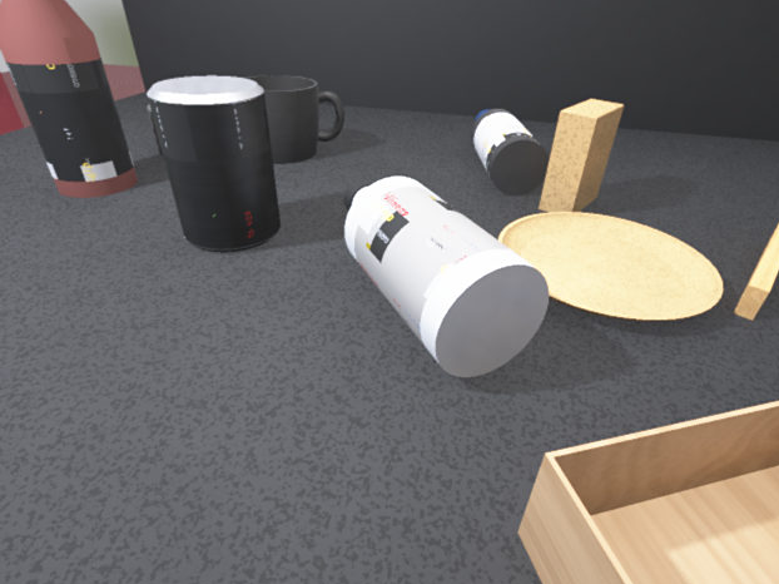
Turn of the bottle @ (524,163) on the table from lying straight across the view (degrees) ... 90 degrees
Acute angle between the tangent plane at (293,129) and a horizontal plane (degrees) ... 86 degrees
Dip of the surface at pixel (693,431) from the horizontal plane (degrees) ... 89 degrees
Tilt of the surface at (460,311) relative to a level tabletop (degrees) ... 90 degrees
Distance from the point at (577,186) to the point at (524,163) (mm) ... 62 mm
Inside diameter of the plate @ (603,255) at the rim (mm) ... 146 mm
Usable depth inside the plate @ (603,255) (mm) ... 10 mm
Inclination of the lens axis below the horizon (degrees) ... 34 degrees
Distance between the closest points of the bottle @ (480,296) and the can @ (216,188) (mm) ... 54 mm
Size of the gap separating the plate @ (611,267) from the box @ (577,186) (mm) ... 16 mm
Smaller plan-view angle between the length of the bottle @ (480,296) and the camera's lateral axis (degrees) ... 65 degrees
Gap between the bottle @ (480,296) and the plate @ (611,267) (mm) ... 33 mm
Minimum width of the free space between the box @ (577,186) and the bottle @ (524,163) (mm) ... 12 mm
